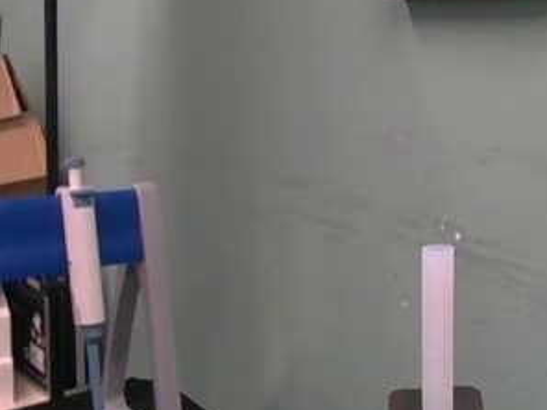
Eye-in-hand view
[request] Depth reading at the spot at pixel <398, 58> in metres?
[reply] 0.92 m
[request] If I'm looking through this camera, how far away is the spot at pixel <376, 72> in metres?
[reply] 0.95 m
[request] I want to know how far the spot at pixel <178, 322> is from the spot at pixel <117, 78>. Give it in metres.
[reply] 0.54 m
[request] How distant is the spot at pixel <254, 340> from the spot at pixel <398, 58> in metres?
[reply] 0.58 m
[request] please estimate depth for the spot at pixel <117, 78>
Give it in metres.
[reply] 1.61 m
